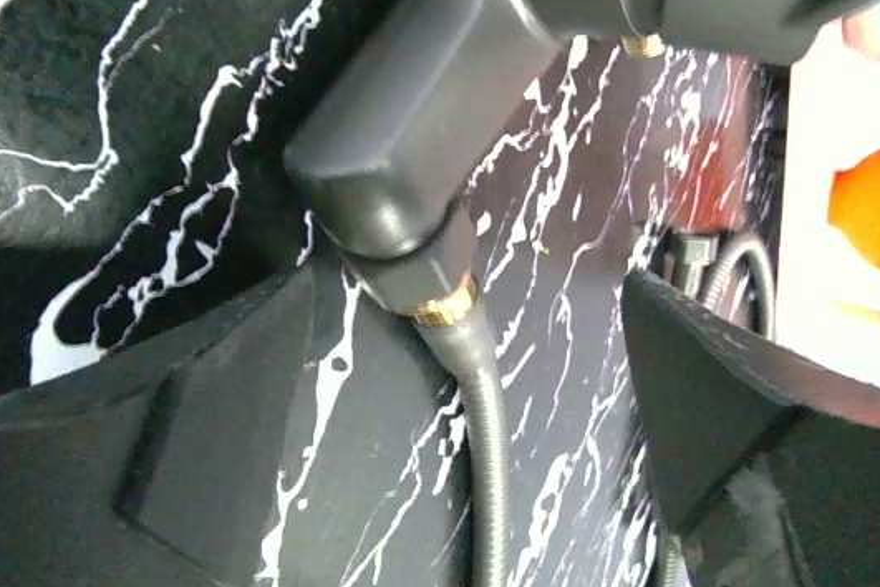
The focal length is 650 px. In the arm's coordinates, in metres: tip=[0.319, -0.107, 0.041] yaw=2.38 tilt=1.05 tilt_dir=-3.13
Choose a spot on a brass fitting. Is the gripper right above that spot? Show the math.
Brass fitting: at (446, 310)
Where the gripper would land: (461, 282)
Gap right in the picture ≈ 0.007 m (measured parallel to the ground, though from here the point appears left of the landing spot)
Gap up in the picture ≈ -0.011 m
Picture right, in the arm's axes = (cos(yaw), sin(yaw)) = (cos(2.38), sin(2.38)) = (-0.724, 0.690)
Picture up, in the arm's axes = (-sin(yaw), cos(yaw)) = (-0.690, -0.724)
Move = gap right × picture right + gap up × picture up = 0.007 × (-0.724, 0.690) + (-0.011) × (-0.690, -0.724) = (0.003, 0.013) m
New position = tip + move = (0.319, -0.107) + (0.003, 0.013) = (0.322, -0.094) m
Distance to move = √(0.003² + 0.013²) = 0.013 m
Lined up (within 0.02 m)? 0.013 < 0.02, so yes
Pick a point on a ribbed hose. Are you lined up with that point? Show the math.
Ribbed hose: at (464, 347)
Where the gripper would land: (461, 282)
Gap right in the picture ≈ 0.021 m
Gap up in the picture ≈ -0.028 m
Picture right, in the arm's axes = (cos(yaw), sin(yaw)) = (cos(2.38), sin(2.38)) = (-0.724, 0.690)
Picture up, in the arm's axes = (-sin(yaw), cos(yaw)) = (-0.690, -0.724)
Move = gap right × picture right + gap up × picture up = 0.021 × (-0.724, 0.690) + (-0.028) × (-0.690, -0.724) = (0.004, 0.035) m
New position = tip + move = (0.319, -0.107) + (0.004, 0.035) = (0.323, -0.072) m
Distance to move = √(0.004² + 0.035²) = 0.035 m
Lined up (within 0.02 m)? 0.035 ≥ 0.02, so no
